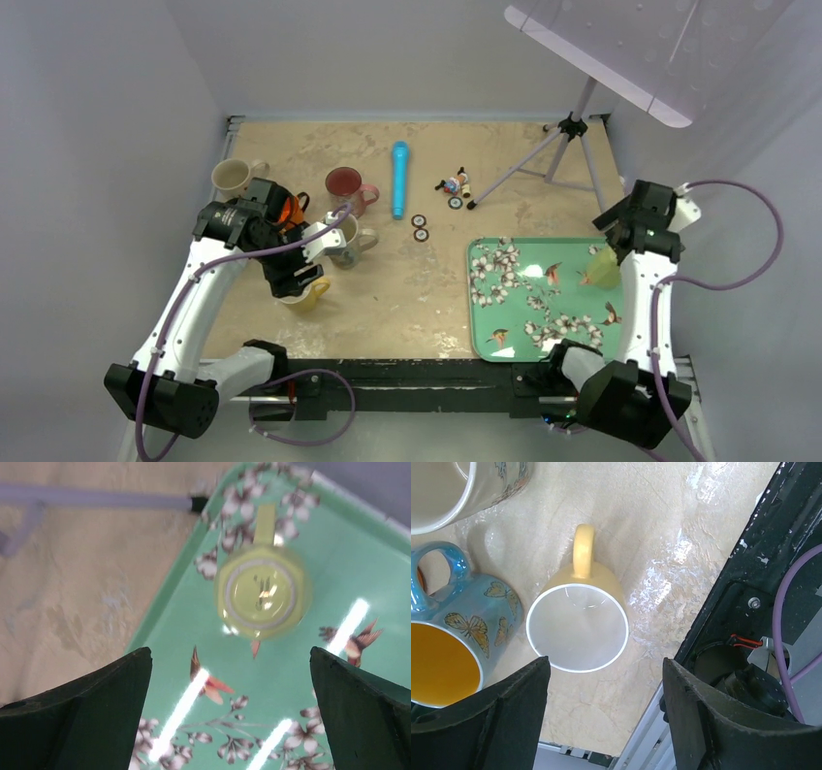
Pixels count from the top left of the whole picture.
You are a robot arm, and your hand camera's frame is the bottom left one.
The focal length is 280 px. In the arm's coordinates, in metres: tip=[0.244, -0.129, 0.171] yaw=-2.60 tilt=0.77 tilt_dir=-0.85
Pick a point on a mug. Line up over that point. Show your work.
Mug: pixel (260, 593)
Spot straight below the gripper: (255, 635)
Error right in the picture ≈ 0.013 m
Error up in the picture ≈ 0.041 m
Picture right, in the arm's axes = (cos(yaw), sin(yaw)) = (cos(-2.60), sin(-2.60)) = (-0.857, -0.516)
Picture up, in the arm's axes = (-sin(yaw), cos(yaw)) = (0.516, -0.857)
Move = error right × picture right + error up × picture up = 0.013 × (-0.857, -0.516) + 0.041 × (0.516, -0.857) = (0.010, -0.042) m
Goal = tip + move = (0.244, -0.129) + (0.010, -0.042) = (0.254, -0.171) m
Length of the move = √(0.010² + (-0.042)²) = 0.043 m
Lined up already (within 0.02 m)? 0.043 ≥ 0.02, so no
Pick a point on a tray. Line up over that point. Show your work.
Tray: pixel (404, 590)
Spot straight below the gripper: (255, 635)
Error right in the picture ≈ 0.150 m
Error up in the picture ≈ 0.049 m
Picture right, in the arm's axes = (cos(yaw), sin(yaw)) = (cos(-2.60), sin(-2.60)) = (-0.857, -0.516)
Picture up, in the arm's axes = (-sin(yaw), cos(yaw)) = (0.516, -0.857)
Move = error right × picture right + error up × picture up = 0.150 × (-0.857, -0.516) + 0.049 × (0.516, -0.857) = (-0.103, -0.119) m
Goal = tip + move = (0.244, -0.129) + (-0.103, -0.119) = (0.141, -0.248) m
Length of the move = √((-0.103)² + (-0.119)²) = 0.157 m
Lined up already (within 0.02 m)? 0.157 ≥ 0.02, so no
